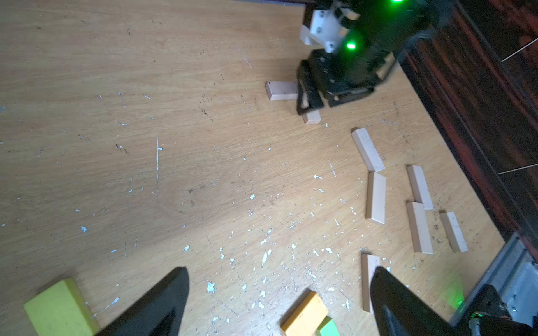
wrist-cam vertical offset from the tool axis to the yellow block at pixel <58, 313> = 10 centimetres down.
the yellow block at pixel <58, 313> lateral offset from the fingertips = 20 centimetres to the left.
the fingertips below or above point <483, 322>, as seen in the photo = Above.
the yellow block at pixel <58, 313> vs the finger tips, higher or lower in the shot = Lower.
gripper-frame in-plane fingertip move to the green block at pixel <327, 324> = 7 centimetres to the right, 19 centimetres down.
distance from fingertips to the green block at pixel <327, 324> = 22 centimetres.
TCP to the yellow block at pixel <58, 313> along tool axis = 4 centimetres.
